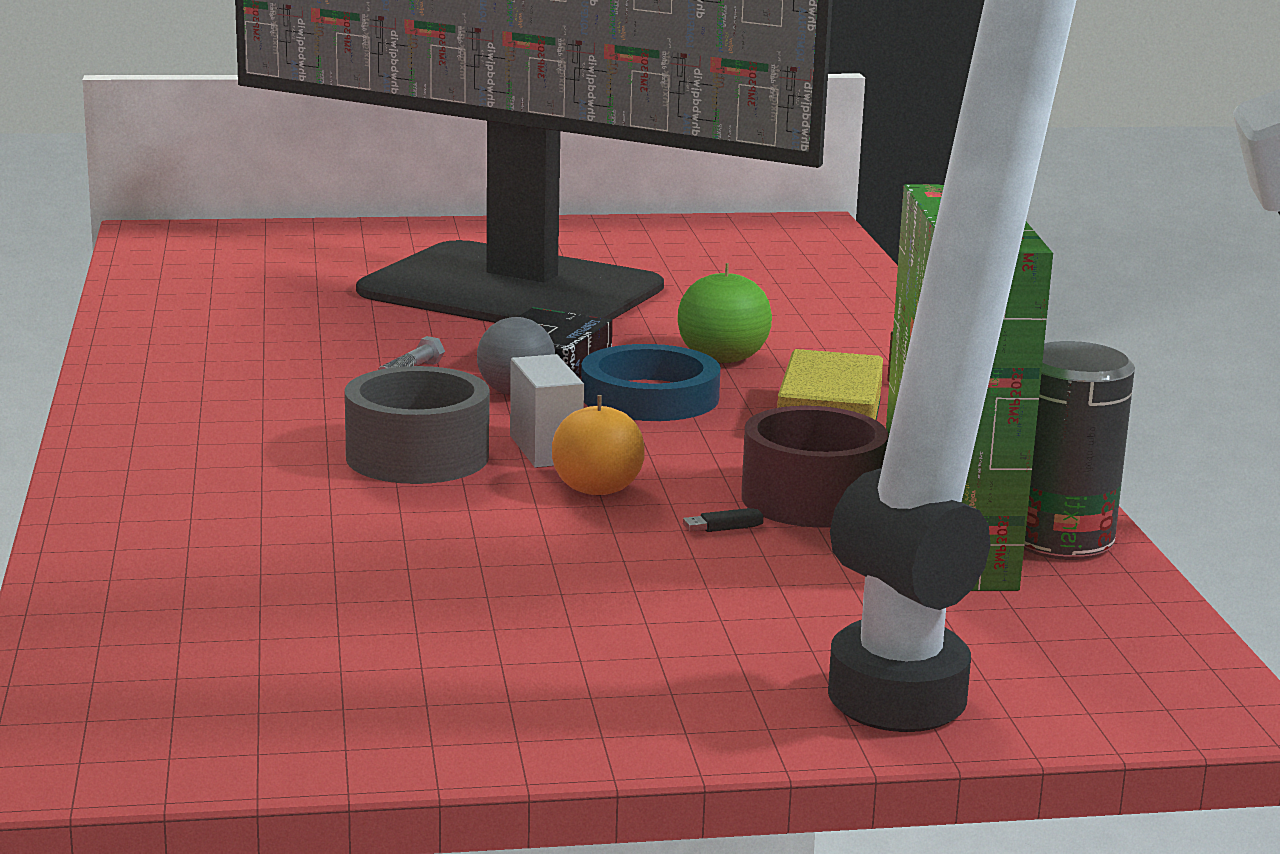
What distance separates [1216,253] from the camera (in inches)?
202.42

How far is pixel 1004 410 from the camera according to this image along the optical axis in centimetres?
125.8

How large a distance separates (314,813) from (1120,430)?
0.554 m

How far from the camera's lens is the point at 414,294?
1.781 m

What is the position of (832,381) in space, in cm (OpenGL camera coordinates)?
(13.4, 3.2, -153.3)

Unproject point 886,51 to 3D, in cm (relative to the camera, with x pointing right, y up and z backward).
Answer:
(44.6, 68.0, -397.4)

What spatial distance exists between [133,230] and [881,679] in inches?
42.20

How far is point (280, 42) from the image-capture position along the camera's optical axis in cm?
185.4

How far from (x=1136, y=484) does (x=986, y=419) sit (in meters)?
2.584

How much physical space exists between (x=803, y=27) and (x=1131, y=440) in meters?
2.460

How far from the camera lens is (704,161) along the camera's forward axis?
2079 mm

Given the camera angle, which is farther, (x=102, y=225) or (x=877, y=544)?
(x=102, y=225)

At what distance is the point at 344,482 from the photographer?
1.427m

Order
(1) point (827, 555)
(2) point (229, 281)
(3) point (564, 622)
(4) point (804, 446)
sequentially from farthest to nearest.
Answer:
(2) point (229, 281) > (4) point (804, 446) > (1) point (827, 555) > (3) point (564, 622)

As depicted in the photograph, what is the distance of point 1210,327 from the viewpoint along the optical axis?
4603mm

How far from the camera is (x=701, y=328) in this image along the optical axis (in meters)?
1.642

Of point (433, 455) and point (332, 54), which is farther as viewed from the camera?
point (332, 54)
